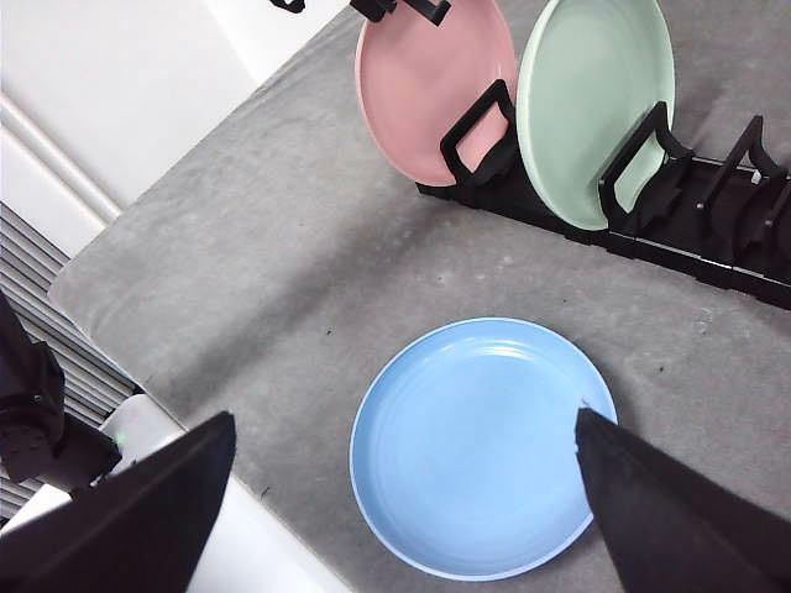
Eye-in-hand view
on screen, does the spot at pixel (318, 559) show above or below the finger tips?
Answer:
below
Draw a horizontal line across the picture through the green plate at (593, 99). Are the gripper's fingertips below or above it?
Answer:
below
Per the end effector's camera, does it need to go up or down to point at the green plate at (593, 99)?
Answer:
up
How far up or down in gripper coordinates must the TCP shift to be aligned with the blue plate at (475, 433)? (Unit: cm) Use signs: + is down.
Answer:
18.2
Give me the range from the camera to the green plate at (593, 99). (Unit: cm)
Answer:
46.6
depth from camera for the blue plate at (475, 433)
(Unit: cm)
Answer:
42.9
